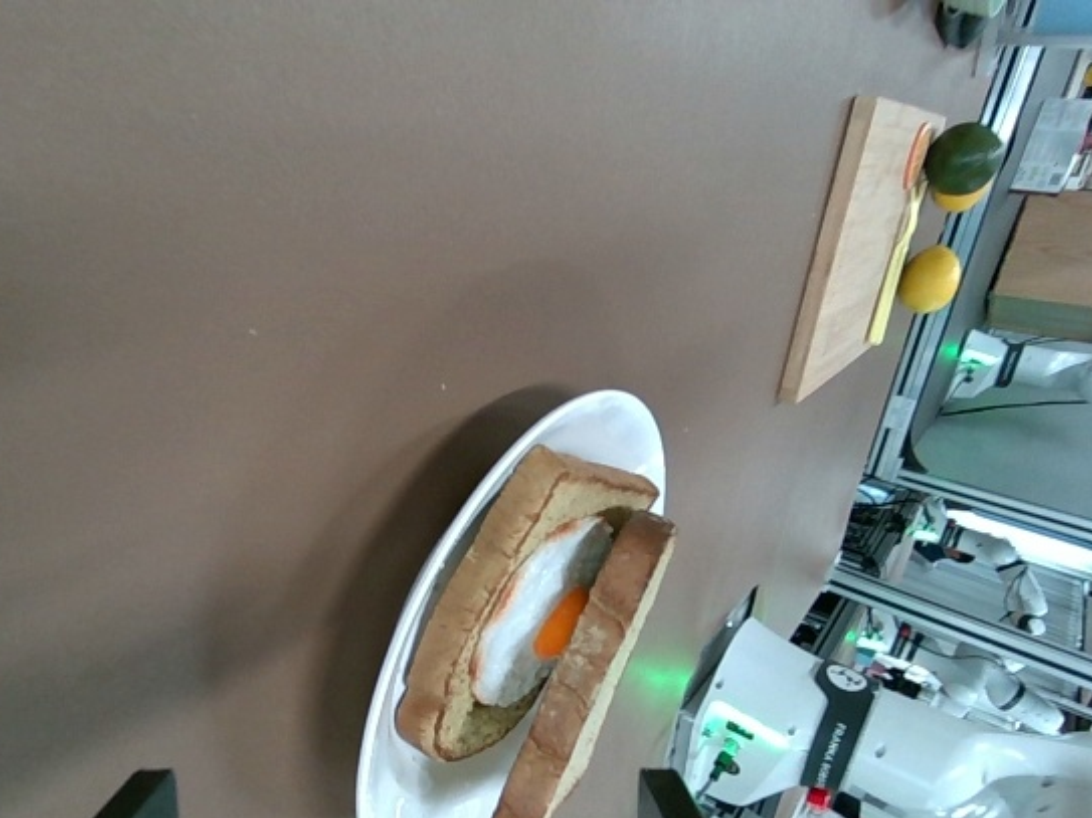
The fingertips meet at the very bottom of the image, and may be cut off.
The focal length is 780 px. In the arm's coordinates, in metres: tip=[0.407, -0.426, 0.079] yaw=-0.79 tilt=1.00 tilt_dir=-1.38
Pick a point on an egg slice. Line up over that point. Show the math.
Egg slice: pixel (507, 664)
Going straight down, the gripper lands at: (174, 625)
Offset right in the image ≈ 0.109 m
Offset up in the image ≈ -0.082 m
Image right, in the arm's axes = (cos(yaw), sin(yaw)) = (cos(-0.79), sin(-0.79)) = (0.704, -0.710)
Image up, in the arm's axes = (-sin(yaw), cos(yaw)) = (0.710, 0.704)
Move = offset right · image right + offset up · image up = 0.109 · (0.704, -0.710) + (-0.082) · (0.710, 0.704) = (0.019, -0.135) m
Goal = tip + move = (0.407, -0.426) + (0.019, -0.135) = (0.426, -0.561) m
Length of the move = √(0.019² + (-0.135)²) = 0.136 m
Lined up before moving (within 0.02 m)? 0.136 ≥ 0.02, so no
